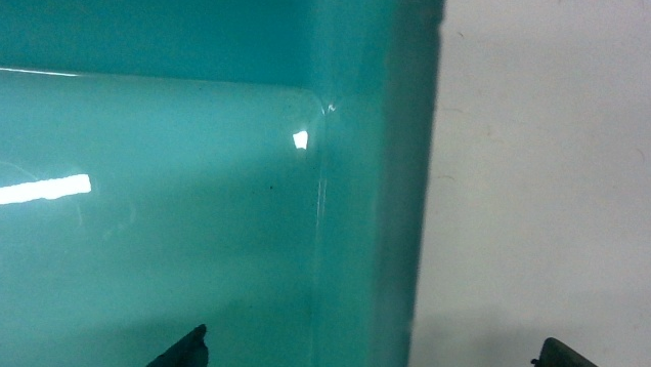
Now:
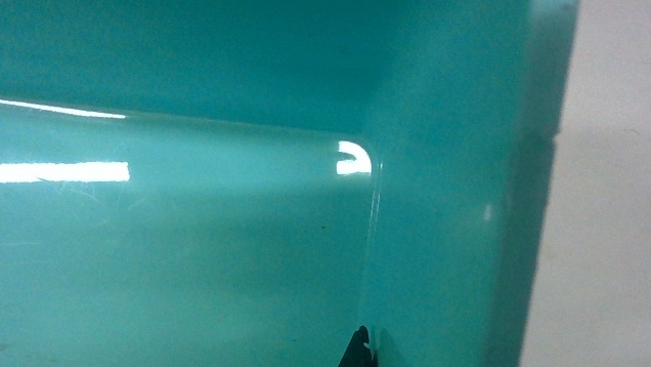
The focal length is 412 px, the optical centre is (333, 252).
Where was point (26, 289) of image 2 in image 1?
out of view
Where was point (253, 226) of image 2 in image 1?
[93, 336]
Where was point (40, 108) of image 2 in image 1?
out of view
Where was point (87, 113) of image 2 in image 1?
out of view
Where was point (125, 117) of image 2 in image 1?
out of view
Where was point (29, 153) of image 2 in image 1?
out of view
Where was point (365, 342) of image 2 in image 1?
on the gripper
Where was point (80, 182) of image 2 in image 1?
out of view
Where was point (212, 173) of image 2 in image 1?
[41, 294]
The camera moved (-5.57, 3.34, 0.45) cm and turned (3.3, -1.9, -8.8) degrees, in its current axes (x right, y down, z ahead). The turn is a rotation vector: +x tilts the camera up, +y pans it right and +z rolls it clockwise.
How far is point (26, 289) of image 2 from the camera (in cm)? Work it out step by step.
Same point in image 1: out of view, so can't triangulate
Depth by eye: about 14.3 cm
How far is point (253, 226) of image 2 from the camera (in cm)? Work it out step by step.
Same point in image 1: (93, 336)
Lens distortion: small
With the camera's turn undone = (93, 336) rotated by (-3.3, 1.9, 8.8) degrees = (97, 322)
Shift in x = 97 - 253 = -156 px
Pixels from centre = 97 - 333 = -236 px
Depth = (focal length * move right - pixels from centre * move ahead) / shift = (412 * (-5.57) - (-236) * 0.45) / (-156) = (-2294.84 - (-106.2)) / (-156) = -2188.64 / (-156) = 14.0 cm
